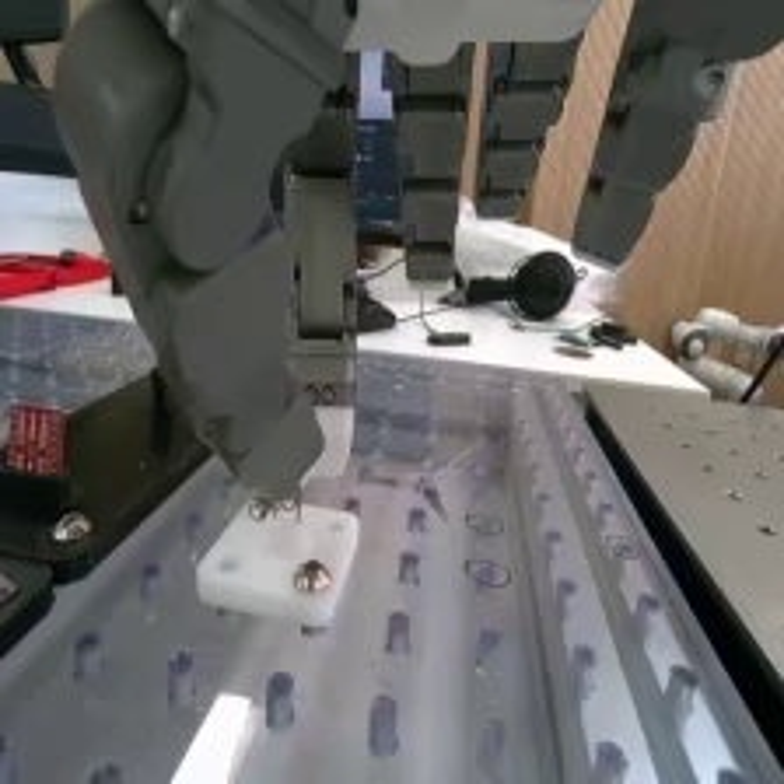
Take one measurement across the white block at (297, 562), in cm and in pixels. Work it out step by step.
Real size: about 4.0 cm
Edge pixels: (213, 544), (347, 573)
Size in pixels = sqrt((347 - 213)^2 + (573 - 544)^2) = 137 px
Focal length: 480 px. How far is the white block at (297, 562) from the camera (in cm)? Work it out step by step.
Distance from the camera = focal length * real size / size in pixels = 480 * 4.0 / 137 = 14.0 cm
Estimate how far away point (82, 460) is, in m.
0.176
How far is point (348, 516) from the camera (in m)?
0.160
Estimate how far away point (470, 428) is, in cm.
25.5
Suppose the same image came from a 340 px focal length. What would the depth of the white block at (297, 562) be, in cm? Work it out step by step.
Distance from the camera = focal length * real size / size in pixels = 340 * 4.0 / 137 = 9.9 cm
